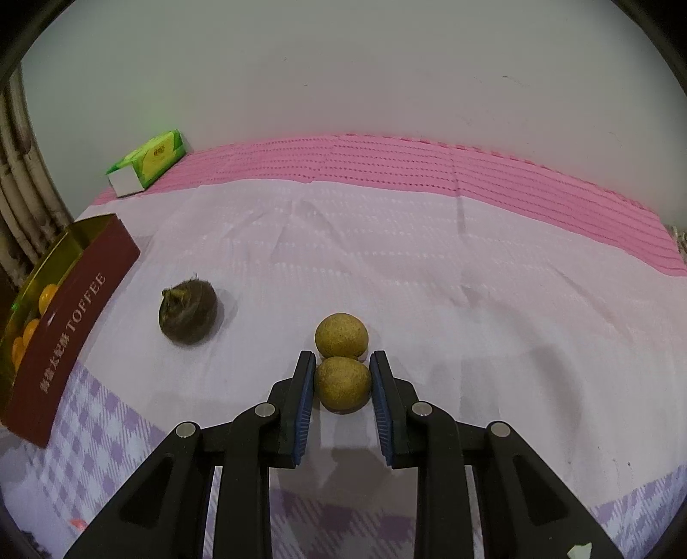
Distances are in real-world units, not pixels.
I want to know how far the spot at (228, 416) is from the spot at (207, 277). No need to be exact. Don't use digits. Ten centimetres.
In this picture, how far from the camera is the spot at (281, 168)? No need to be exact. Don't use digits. Twenty-eight centimetres.
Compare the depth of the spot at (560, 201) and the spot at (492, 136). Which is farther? The spot at (492, 136).
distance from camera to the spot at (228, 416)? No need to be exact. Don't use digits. Eleven centimetres.
